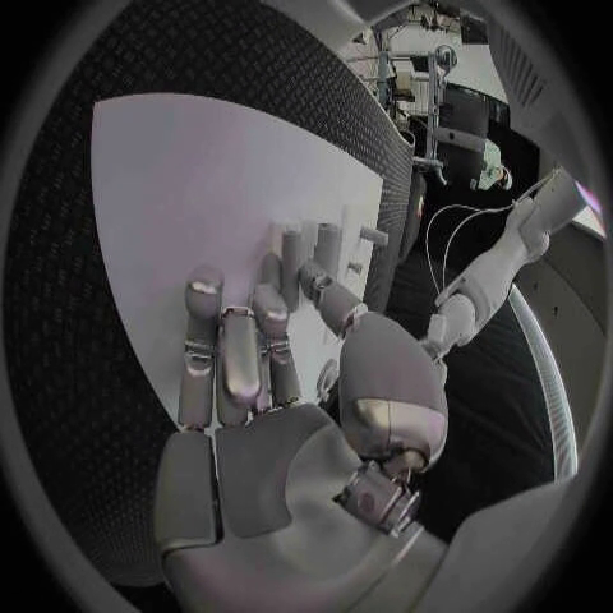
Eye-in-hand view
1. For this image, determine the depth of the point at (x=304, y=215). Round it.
15 centimeters
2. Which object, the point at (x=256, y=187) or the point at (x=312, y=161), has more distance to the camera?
The point at (x=312, y=161)
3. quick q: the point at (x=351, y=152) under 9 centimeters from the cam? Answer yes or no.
No
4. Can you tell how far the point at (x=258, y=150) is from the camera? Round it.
9 centimeters
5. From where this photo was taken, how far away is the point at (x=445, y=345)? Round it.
27 centimeters
